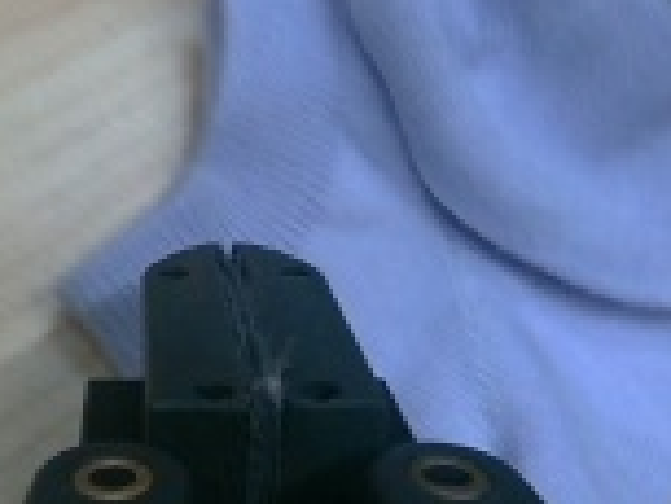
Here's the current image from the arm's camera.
| camera range to the spot at pixel [598, 46] | 14.1cm |
| farther object (the spot at pixel [401, 265] | the spot at pixel [638, 81]) | the spot at pixel [638, 81] |
| direct distance the spot at pixel [401, 265]–the spot at pixel [515, 273] | 2.2cm |
| camera-to-spot at pixel [15, 247] distance | 11.8cm |
| the spot at pixel [515, 273] range from camera | 13.5cm |
| the spot at pixel [392, 76] distance from lens | 13.6cm |
